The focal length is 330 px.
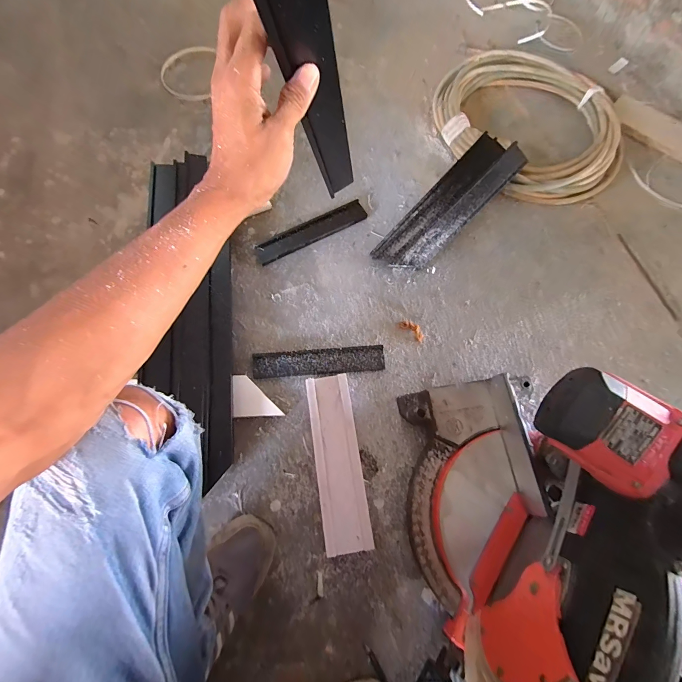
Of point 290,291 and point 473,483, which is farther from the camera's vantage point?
point 290,291

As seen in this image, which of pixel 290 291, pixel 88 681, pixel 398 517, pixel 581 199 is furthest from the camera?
pixel 581 199

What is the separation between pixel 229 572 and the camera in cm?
48.5

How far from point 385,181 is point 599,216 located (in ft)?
1.617

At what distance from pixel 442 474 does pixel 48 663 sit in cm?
47.3

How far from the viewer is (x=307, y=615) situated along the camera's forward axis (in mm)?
513

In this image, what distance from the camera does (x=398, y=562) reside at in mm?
541

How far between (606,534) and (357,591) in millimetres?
359

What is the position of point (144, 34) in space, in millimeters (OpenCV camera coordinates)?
(-559, -871, 949)

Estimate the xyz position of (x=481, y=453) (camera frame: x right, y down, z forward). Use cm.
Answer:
(22.4, 17.9, 53.2)

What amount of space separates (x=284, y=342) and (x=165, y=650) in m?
0.453

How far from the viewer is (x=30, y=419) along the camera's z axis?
0.718 ft

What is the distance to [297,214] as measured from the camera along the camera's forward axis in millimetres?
749

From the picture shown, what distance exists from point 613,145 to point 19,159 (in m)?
1.349

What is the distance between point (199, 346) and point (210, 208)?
1.261 ft

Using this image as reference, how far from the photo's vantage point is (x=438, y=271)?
2.333ft

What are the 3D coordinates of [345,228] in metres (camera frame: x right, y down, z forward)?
(0.009, -0.246, 0.732)

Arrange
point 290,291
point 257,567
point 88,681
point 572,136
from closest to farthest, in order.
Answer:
point 88,681 → point 257,567 → point 290,291 → point 572,136

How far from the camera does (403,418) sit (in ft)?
2.010

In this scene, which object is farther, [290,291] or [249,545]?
[290,291]

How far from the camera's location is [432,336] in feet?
2.178

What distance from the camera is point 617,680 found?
26.7 centimetres

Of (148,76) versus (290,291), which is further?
(148,76)
